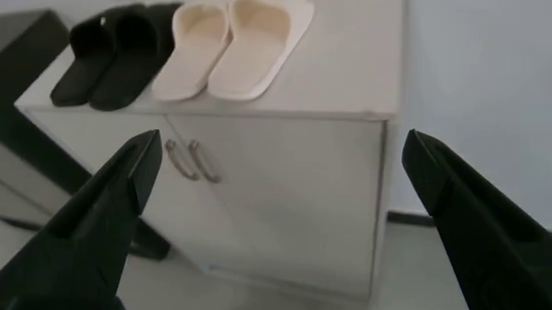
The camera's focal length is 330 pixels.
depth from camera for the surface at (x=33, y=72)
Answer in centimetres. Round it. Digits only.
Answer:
58
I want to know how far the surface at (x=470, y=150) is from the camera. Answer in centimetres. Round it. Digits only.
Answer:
71
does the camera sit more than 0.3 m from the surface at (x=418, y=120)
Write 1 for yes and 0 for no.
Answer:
1
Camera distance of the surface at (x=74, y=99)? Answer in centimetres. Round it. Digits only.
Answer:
45
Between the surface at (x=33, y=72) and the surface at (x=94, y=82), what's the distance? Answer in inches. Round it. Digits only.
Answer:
9
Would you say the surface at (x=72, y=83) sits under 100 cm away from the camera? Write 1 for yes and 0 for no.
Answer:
1
